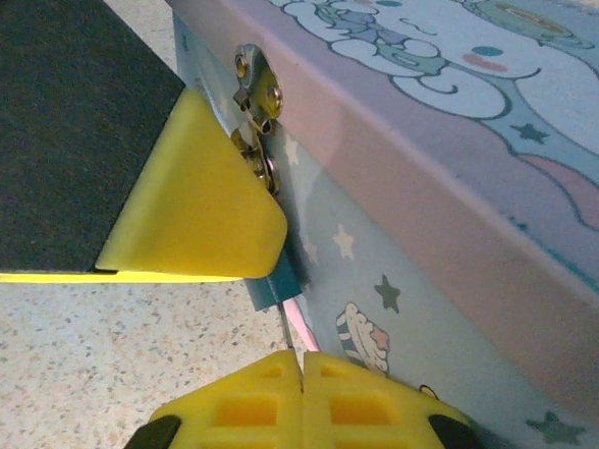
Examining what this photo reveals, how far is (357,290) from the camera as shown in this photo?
81mm

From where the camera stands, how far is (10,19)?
60 mm

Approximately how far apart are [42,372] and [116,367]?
4.9 cm

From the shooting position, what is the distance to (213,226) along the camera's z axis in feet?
0.246

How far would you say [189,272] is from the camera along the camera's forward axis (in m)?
0.073

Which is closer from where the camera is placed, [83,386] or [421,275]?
[421,275]

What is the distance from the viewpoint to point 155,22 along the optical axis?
380 mm

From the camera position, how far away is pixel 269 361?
83mm

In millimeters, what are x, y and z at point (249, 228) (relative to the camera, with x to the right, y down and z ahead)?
(-10, 1, 82)

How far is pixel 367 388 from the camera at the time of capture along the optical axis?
7.2 cm

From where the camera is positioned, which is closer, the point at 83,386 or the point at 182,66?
the point at 182,66

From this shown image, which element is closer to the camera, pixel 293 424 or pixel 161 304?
pixel 293 424

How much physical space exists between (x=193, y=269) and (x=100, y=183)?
22 mm

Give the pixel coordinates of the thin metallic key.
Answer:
[285, 326]

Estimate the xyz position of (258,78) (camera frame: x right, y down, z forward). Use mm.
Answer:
(-9, -31, 85)

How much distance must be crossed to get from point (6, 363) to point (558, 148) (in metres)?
0.279

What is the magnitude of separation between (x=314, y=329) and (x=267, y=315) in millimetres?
89

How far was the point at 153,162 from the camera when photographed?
66mm
